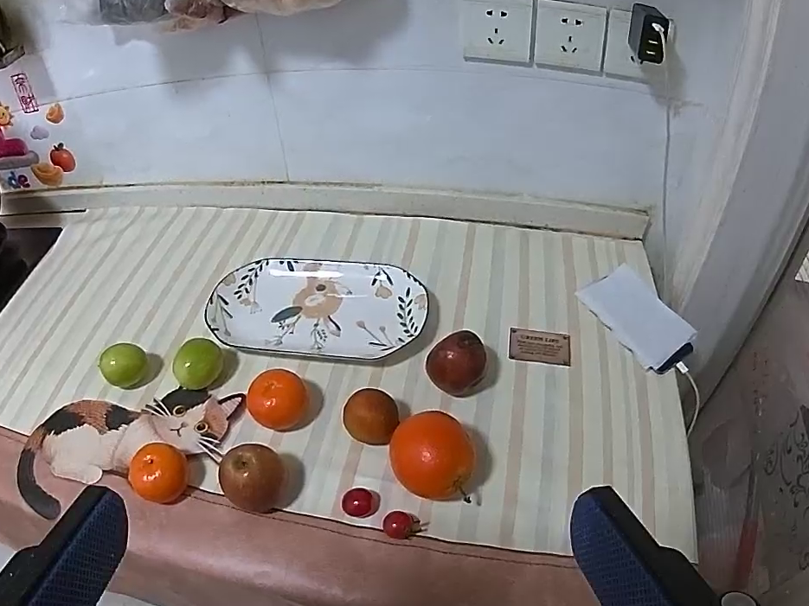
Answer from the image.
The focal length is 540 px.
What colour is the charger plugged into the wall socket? The charger plugged into the wall socket is black.
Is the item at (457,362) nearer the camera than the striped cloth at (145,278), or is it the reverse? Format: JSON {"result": "item at (457,362)"}
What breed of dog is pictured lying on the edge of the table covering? It's a cat, not a dog.
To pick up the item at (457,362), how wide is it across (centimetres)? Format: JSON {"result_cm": 6.7}
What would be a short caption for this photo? Assorted fruit beside a floral plate
